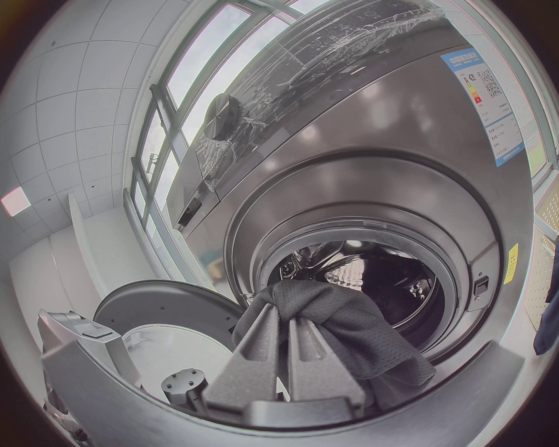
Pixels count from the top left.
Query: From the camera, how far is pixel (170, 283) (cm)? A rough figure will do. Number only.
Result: 24
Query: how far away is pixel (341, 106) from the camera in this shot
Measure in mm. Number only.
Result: 103
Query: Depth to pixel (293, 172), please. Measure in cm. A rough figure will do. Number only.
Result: 15
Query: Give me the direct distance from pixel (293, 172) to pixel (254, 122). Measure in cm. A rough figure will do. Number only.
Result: 7
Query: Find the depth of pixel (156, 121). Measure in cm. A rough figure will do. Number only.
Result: 130
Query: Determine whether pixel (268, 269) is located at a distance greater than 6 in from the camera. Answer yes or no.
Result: yes
